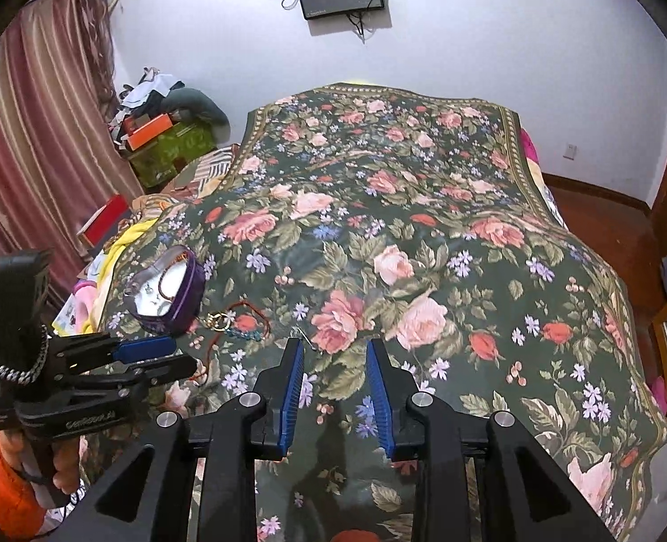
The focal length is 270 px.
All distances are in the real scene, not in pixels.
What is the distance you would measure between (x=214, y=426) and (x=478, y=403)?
12.9 cm

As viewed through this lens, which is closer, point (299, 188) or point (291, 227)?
point (291, 227)

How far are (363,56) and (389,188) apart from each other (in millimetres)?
1199

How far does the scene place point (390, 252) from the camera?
0.774 feet

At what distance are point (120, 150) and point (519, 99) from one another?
235.2cm

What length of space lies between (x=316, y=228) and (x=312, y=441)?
191 mm

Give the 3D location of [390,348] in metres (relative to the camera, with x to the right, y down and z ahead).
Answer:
(0.037, 0.050, 0.171)

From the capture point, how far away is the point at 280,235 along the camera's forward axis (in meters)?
0.276

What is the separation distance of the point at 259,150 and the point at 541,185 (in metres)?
0.680

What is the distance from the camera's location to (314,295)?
240mm

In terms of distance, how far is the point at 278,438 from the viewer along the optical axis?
0.061 meters

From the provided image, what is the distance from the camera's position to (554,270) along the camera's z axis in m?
0.177

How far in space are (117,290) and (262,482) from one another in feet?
1.080

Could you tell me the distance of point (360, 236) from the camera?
253mm

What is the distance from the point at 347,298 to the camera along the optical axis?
23.3cm

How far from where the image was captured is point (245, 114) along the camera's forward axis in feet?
4.867

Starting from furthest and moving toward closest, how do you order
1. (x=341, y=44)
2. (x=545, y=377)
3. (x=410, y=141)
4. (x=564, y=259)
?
(x=341, y=44) > (x=410, y=141) > (x=564, y=259) > (x=545, y=377)

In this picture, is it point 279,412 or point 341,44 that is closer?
point 279,412

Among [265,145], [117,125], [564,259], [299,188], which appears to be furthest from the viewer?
[117,125]

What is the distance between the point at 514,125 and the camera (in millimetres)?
544

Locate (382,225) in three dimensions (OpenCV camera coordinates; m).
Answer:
(0.045, -0.043, 0.251)

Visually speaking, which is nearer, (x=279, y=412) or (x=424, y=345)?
(x=279, y=412)

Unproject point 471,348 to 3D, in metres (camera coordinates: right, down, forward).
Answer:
(0.083, 0.046, 0.146)
